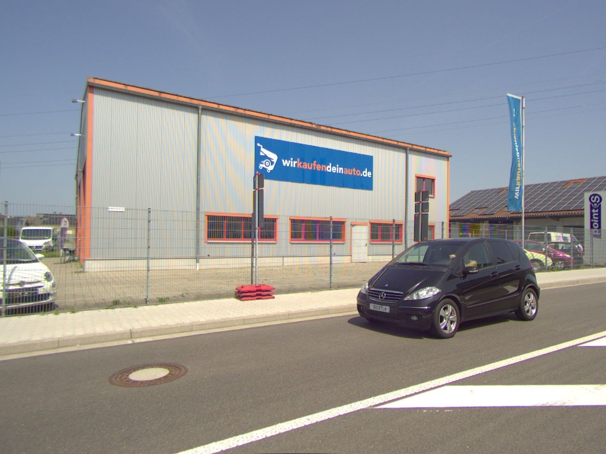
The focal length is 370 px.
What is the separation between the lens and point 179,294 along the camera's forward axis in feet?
31.2

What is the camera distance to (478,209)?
159ft

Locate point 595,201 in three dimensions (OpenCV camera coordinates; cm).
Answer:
(1882, -157, 2432)

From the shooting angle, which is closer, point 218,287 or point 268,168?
point 218,287

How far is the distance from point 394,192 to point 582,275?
1128 centimetres

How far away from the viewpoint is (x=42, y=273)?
25.1ft

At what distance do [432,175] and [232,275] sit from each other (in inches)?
703

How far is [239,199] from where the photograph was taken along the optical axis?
60.3 ft

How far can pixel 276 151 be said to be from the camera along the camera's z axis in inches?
768

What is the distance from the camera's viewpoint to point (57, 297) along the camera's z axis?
810 centimetres

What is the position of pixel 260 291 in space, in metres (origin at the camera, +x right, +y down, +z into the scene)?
(-1.04, 1.51, 9.09)

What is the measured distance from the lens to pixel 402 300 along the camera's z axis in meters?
7.00

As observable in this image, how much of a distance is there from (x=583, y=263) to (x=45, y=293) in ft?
77.0

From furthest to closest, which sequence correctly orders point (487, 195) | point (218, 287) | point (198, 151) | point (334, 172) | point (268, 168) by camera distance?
point (487, 195) > point (334, 172) > point (268, 168) > point (198, 151) > point (218, 287)

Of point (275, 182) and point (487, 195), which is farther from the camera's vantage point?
point (487, 195)

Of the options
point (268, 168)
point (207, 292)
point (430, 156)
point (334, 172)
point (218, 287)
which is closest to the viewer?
point (207, 292)

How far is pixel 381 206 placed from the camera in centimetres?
2360

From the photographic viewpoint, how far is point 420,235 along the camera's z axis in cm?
1225

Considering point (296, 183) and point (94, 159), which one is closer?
point (94, 159)

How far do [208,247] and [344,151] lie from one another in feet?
31.8

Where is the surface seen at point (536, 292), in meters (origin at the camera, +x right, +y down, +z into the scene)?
(4.80, 1.29, 7.75)

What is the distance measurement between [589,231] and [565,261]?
296cm

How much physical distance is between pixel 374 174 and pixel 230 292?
15.6 meters
